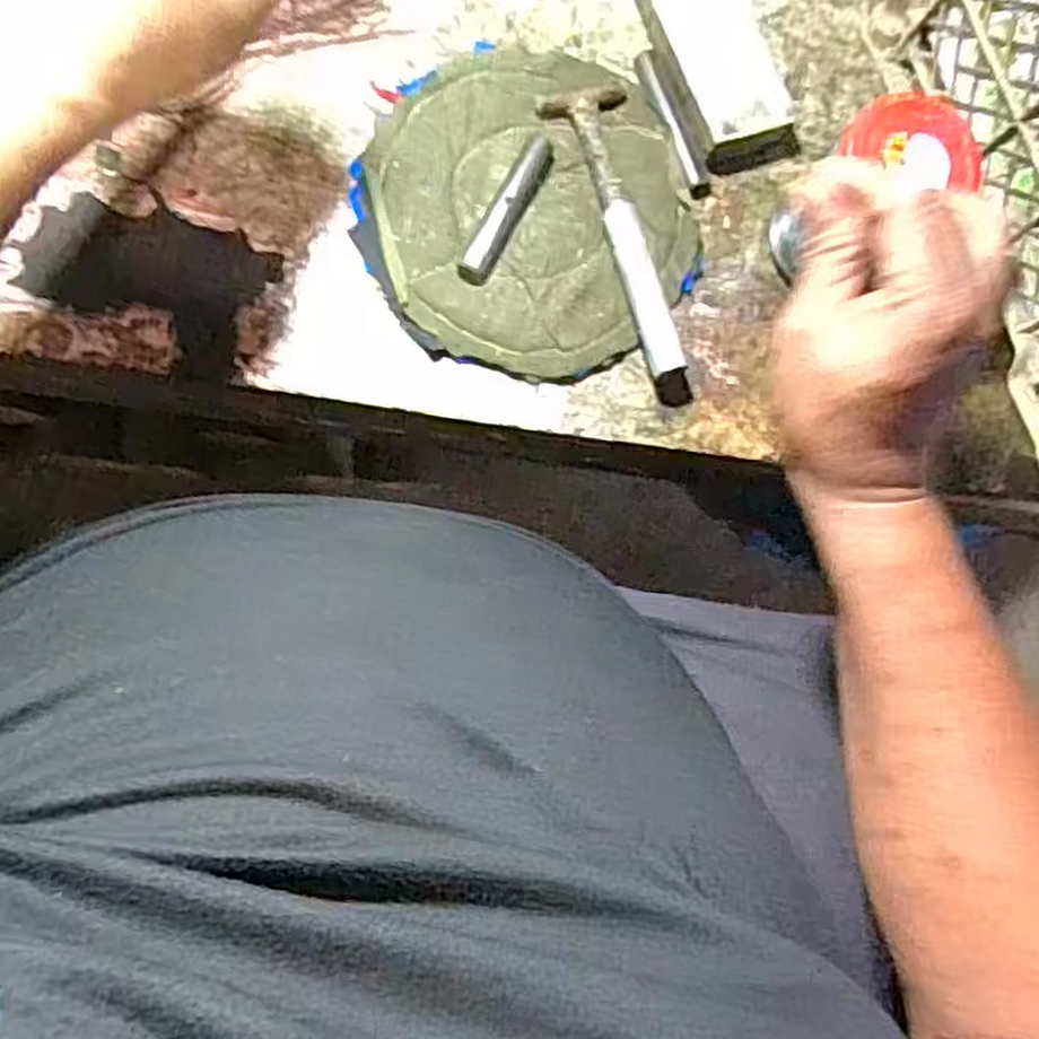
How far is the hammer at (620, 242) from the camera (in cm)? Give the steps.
Opposite edges: (594, 88), (667, 406)
Actual size across the line of sight ≈ 17.0 cm
Size in pixels = √((667 - 594)² + (406 - 88)²) = 326 px
Focal length ≈ 870 px
Depth = focal length · actual size / size in pixels = 870 · 17.0 / 326 = 45.4 cm
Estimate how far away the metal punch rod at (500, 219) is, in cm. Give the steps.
Opposite edges: (548, 138), (465, 281)
Actual size across the line of sight ≈ 8.5 cm
Size in pixels = √((548 - 465)² + (281 - 138)²) = 165 px
Depth = focal length · actual size / size in pixels = 870 · 8.5 / 165 = 44.8 cm
